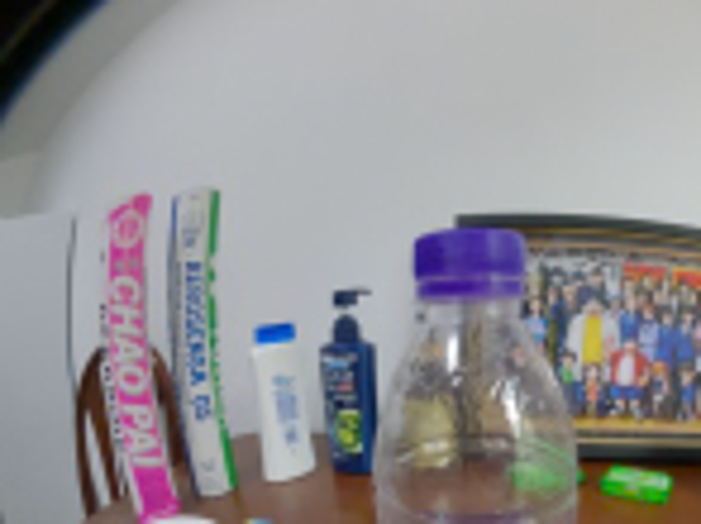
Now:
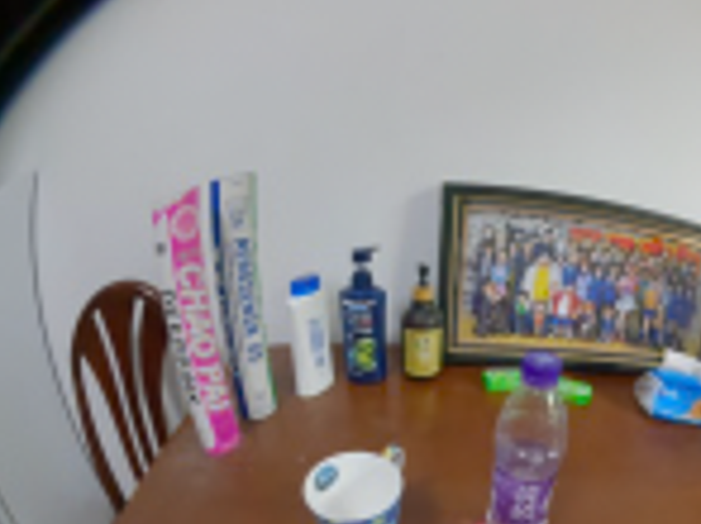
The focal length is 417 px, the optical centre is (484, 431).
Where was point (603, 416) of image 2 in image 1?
[690, 519]
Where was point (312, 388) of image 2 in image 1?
[282, 470]
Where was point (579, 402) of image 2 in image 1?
[651, 498]
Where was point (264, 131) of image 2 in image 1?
[270, 182]
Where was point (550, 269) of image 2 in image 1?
[603, 319]
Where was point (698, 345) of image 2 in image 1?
out of view
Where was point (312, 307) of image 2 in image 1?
[280, 360]
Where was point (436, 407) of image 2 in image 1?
hidden
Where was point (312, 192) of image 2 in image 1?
[315, 247]
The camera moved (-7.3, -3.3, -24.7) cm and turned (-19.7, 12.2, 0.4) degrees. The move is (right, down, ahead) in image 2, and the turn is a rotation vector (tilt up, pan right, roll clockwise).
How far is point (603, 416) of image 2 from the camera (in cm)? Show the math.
Same point in image 1: (690, 519)
Lens distortion: too large to triangulate
Estimated depth ≈ 70.7 cm
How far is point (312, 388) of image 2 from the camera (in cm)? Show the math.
Same point in image 1: (282, 470)
Lens distortion: too large to triangulate
Estimated depth ≈ 67.1 cm
